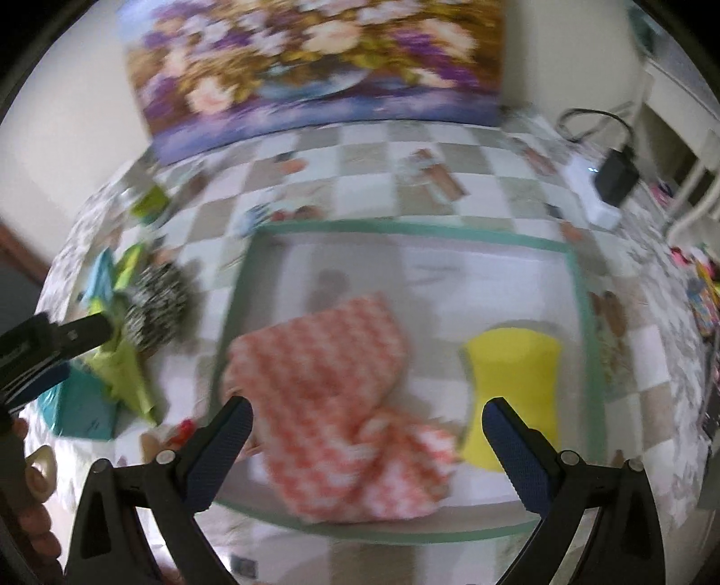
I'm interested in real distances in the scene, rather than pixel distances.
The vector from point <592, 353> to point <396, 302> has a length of 17.9 cm.
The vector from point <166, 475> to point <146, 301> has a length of 23.5 cm.
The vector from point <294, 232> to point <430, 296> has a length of 13.2 cm.
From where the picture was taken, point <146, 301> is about 21.2 cm away.
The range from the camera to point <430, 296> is 22.0 cm.
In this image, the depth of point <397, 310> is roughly 21.8 cm.
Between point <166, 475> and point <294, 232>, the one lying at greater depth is point <294, 232>.
